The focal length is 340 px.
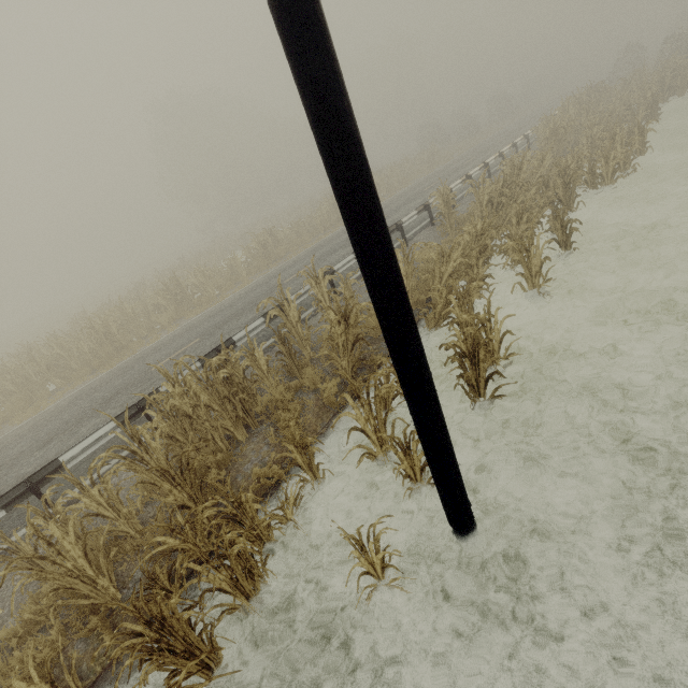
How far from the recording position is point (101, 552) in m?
4.25

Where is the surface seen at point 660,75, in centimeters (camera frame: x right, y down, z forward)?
(1716, -1453, 1864)

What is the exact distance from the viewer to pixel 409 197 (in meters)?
20.4

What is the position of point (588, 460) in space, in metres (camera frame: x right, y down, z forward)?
(3.10, 1.48, 4.36)

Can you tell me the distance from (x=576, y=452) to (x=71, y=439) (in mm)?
10608

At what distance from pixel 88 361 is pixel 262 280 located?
819 centimetres

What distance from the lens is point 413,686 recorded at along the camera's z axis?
123 inches

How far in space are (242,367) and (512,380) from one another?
481cm

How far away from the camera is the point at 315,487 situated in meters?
5.09

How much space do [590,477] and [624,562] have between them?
38.8 inches

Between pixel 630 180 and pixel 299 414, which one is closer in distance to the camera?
pixel 299 414

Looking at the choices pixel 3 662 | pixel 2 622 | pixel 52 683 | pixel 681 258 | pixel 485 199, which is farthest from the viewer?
pixel 485 199

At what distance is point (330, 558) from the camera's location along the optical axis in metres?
4.42

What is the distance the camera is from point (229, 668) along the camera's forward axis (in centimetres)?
365

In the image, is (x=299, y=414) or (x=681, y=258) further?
(x=681, y=258)

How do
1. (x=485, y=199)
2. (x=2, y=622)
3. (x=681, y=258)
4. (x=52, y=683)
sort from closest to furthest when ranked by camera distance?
(x=52, y=683) < (x=2, y=622) < (x=681, y=258) < (x=485, y=199)

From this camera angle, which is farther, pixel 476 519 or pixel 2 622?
pixel 2 622

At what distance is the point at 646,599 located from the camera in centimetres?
309

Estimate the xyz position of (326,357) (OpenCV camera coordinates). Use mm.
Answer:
(-403, 305, 7809)

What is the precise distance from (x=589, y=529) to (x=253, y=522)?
385cm

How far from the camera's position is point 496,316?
215 inches

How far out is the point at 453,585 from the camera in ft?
12.1
